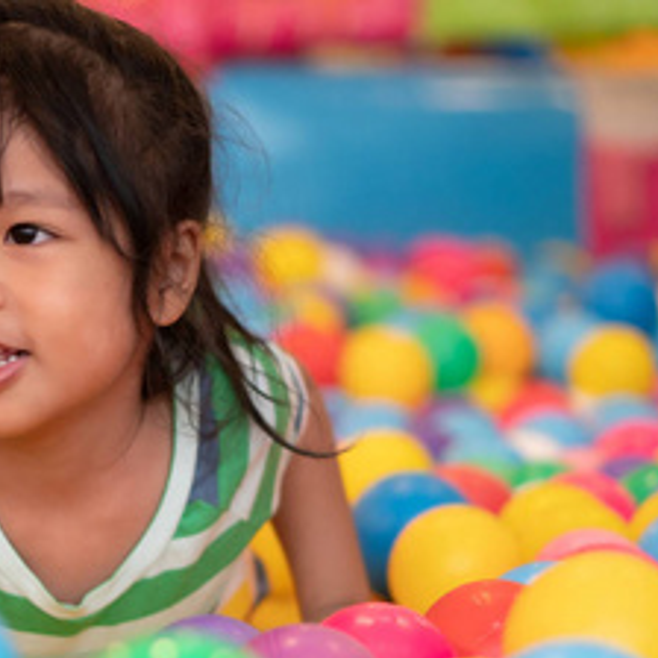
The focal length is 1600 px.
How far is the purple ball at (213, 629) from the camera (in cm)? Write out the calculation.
Edges: (167, 628), (258, 633)
Physical size ~ 6.1 cm
Size in the image = sqrt((258 - 167)**2 + (633 - 628)**2) = 91 px
Depth = focal length * physical size / size in the image = 1600 * 6.1 / 91 = 107.3 cm
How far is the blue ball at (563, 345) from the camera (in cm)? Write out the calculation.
Edges: (581, 311), (543, 375)
Physical size ~ 10.4 cm
Size in the image = sqrt((581 - 543)**2 + (375 - 311)**2) = 74 px
Depth = focal length * physical size / size in the image = 1600 * 10.4 / 74 = 224.9 cm
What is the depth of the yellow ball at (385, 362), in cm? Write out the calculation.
Edges: (338, 367), (433, 367)
Physical size ~ 12.2 cm
Size in the image = 433 - 338 = 95 px
Depth = focal length * physical size / size in the image = 1600 * 12.2 / 95 = 205.5 cm
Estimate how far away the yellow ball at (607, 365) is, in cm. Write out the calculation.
Edges: (567, 365), (657, 365)
Physical size ~ 11.6 cm
Size in the image = 657 - 567 = 90 px
Depth = focal length * physical size / size in the image = 1600 * 11.6 / 90 = 206.2 cm
